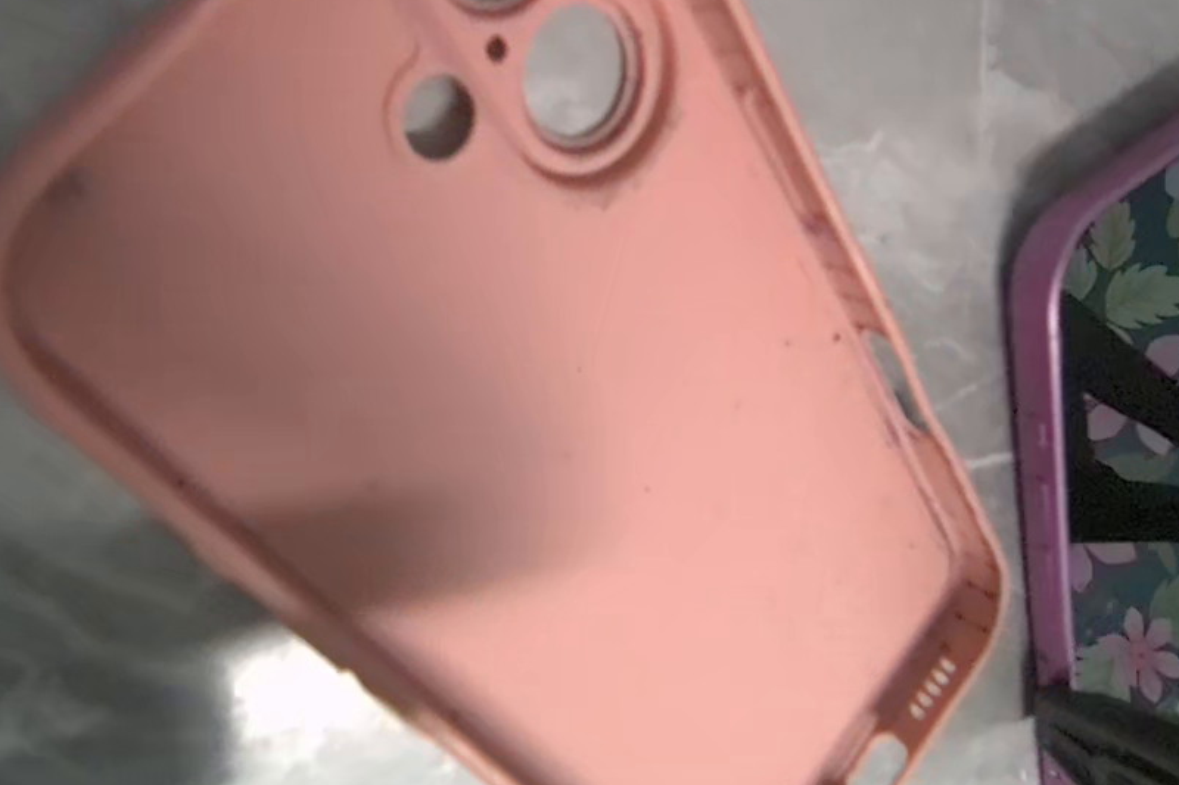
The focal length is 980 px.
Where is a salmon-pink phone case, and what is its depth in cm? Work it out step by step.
Pixel: (494, 396)
Opposite edges: (296, 629), (812, 157)
Size in pixels = sqrt((812 - 296)^2 + (629 - 157)^2) = 699 px
Actual size: about 8.1 cm
Depth = focal length * actual size / size in pixels = 980 * 8.1 / 699 = 11.4 cm
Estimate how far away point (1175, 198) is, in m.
0.170
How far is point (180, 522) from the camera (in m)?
0.094
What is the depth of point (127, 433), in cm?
9.1
